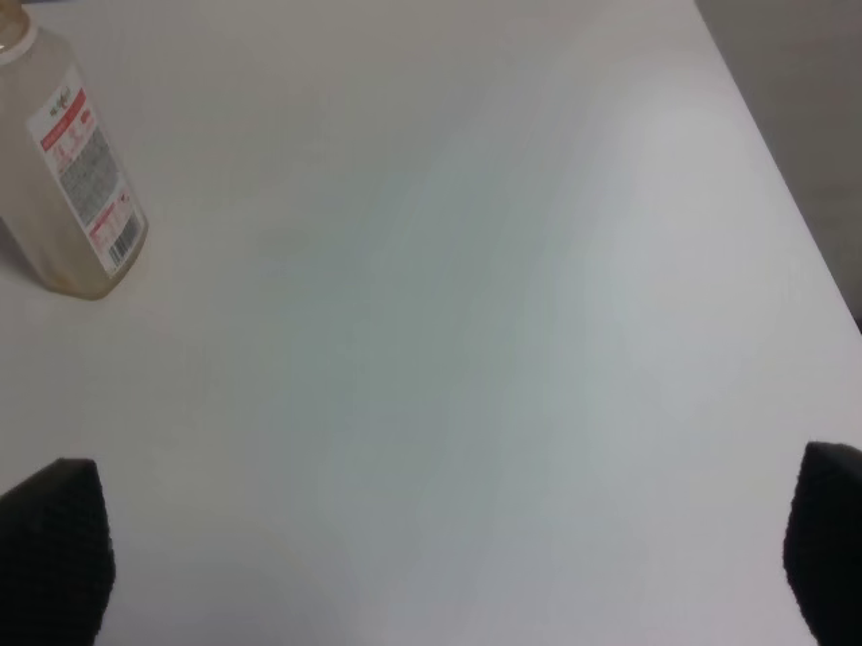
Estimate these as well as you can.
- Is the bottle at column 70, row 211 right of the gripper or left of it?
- left
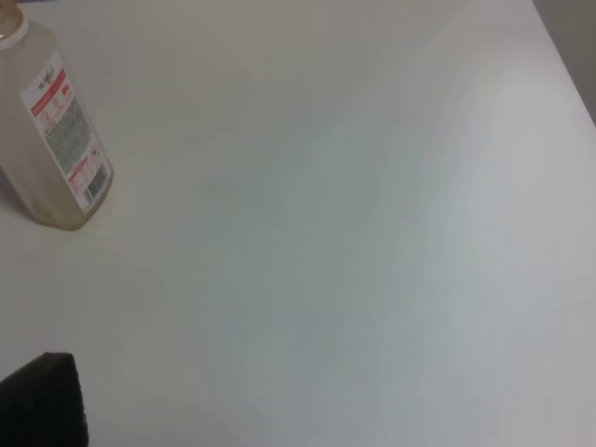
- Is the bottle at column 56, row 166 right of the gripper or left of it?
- left
